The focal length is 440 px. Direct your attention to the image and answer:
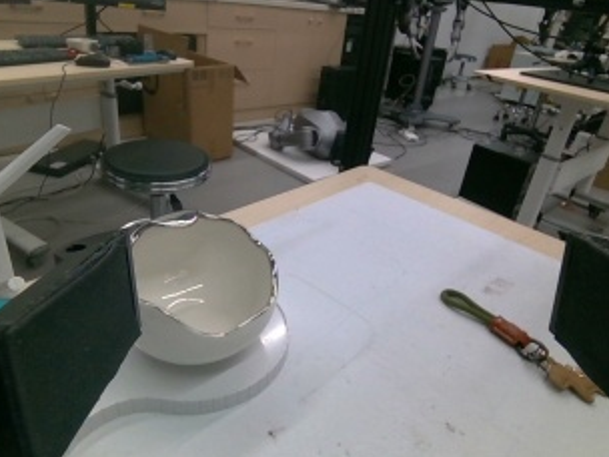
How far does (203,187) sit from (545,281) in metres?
1.852

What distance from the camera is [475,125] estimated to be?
13.087 feet

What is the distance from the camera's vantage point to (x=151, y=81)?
2.370 m

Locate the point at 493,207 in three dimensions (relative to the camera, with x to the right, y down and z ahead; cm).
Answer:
(98.2, -10.9, 225.8)

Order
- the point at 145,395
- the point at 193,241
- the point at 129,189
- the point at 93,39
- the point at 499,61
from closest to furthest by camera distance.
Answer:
the point at 145,395, the point at 193,241, the point at 129,189, the point at 93,39, the point at 499,61

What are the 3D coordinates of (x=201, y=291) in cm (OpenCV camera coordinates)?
(-9.5, 5.8, 40.2)

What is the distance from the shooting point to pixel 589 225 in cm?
250.5

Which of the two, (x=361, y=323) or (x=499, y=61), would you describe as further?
(x=499, y=61)

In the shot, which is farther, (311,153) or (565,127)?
(311,153)

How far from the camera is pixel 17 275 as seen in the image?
1.434m

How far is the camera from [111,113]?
6.427ft

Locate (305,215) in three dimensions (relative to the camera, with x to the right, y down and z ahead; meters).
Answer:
(0.001, -0.020, 0.659)

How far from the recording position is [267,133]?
3005mm

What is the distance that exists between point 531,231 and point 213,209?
152.4cm

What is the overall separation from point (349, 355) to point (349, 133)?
4.887ft

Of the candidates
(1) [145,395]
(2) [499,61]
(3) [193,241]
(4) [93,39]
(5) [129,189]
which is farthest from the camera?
(2) [499,61]

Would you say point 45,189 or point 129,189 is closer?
point 129,189

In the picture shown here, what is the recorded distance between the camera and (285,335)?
410 millimetres

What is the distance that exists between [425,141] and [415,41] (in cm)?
103.3

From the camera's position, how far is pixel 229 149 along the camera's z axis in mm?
2553

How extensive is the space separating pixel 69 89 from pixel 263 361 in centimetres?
196.9

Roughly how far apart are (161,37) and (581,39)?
2.294 meters

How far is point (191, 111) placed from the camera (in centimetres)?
226.7
